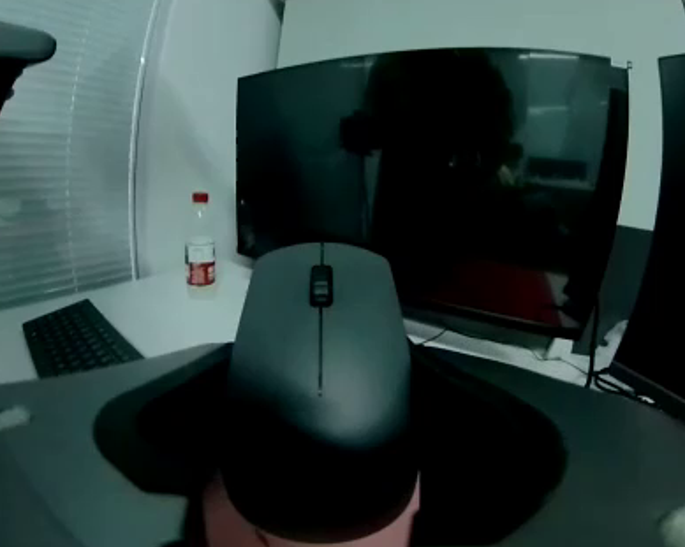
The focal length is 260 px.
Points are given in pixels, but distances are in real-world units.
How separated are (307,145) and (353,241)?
16.9 cm

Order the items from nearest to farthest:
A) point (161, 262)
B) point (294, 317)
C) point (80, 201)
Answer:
point (294, 317) < point (80, 201) < point (161, 262)

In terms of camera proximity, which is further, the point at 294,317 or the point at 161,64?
the point at 161,64

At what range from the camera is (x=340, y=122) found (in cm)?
34.3

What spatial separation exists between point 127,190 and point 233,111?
39.5cm

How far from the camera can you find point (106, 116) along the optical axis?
1.321 ft

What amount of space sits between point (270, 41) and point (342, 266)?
3.347 feet

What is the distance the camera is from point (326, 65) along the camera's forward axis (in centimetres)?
32.0

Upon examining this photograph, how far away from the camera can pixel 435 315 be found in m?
0.512

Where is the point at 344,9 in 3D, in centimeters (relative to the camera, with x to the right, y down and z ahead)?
(1.7, -76.1, 54.5)

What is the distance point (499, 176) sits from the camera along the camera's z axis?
28.1cm

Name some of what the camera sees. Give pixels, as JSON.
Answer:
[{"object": "keyboard", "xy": [80, 338]}, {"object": "mouse", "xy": [319, 350]}]

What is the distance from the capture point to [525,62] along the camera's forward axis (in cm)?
21.5

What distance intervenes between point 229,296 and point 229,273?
14.7 cm

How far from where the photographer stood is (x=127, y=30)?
34.1 cm

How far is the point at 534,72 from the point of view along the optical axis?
216 mm

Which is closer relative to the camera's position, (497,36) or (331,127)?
(331,127)

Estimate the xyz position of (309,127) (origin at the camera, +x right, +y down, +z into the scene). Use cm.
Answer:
(-5.1, -22.5, 36.8)
